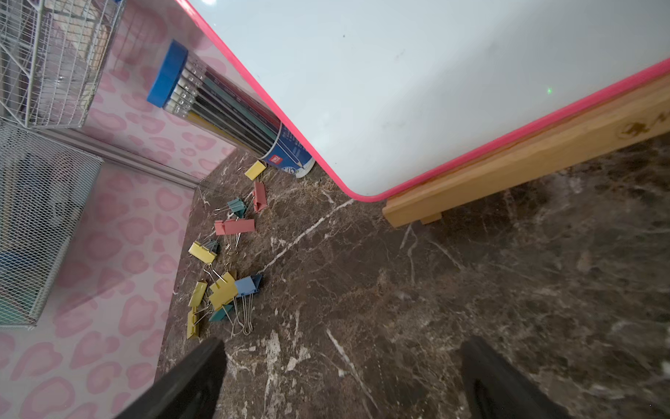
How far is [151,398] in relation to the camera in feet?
0.215

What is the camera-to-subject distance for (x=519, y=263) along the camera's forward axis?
0.173 metres

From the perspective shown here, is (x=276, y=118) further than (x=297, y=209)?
No

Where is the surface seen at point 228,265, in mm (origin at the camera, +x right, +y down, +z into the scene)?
(-206, 102, 481)

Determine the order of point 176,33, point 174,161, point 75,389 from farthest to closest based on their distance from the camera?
point 174,161 → point 75,389 → point 176,33

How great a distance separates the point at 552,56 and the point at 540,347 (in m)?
0.157

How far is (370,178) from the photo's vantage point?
19.6cm

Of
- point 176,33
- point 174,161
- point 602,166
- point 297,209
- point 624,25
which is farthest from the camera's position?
point 174,161

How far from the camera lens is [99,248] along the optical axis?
2.045 ft

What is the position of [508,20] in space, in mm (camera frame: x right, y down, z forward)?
(83, -84, 117)

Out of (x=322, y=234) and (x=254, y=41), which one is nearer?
(x=254, y=41)

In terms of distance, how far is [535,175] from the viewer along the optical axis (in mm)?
142

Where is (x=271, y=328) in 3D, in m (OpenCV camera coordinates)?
(-0.088, 0.153, 0.340)

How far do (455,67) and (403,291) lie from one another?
0.170m

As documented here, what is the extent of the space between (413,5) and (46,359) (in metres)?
0.840

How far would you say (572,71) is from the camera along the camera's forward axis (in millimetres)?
124

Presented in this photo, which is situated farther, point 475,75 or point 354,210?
point 354,210

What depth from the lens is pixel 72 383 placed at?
529mm

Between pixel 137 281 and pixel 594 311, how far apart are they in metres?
0.858

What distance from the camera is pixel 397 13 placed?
12.5 centimetres

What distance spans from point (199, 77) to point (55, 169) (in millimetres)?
517

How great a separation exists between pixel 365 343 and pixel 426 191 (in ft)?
0.497

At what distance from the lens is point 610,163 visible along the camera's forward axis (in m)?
0.155
